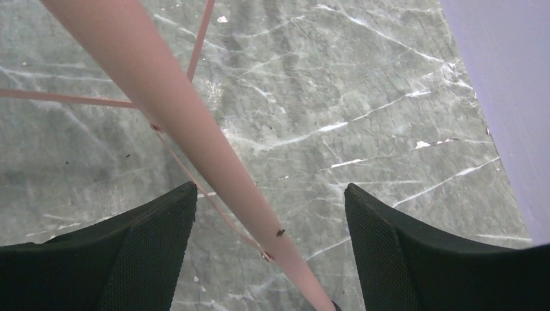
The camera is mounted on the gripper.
The distance from the camera to pixel (271, 118) is 28 centimetres.
Along the camera's viewing axis, pixel (14, 234) is 23 centimetres out.
From where the picture was taken, pixel (71, 157) is about 25 centimetres away.
Along the optical axis, pixel (459, 177) lies beyond pixel (85, 106) by 4 centimetres.
In camera coordinates, pixel (82, 197) has a depth of 24 centimetres.
The photo places pixel (438, 142) at a depth of 31 centimetres.
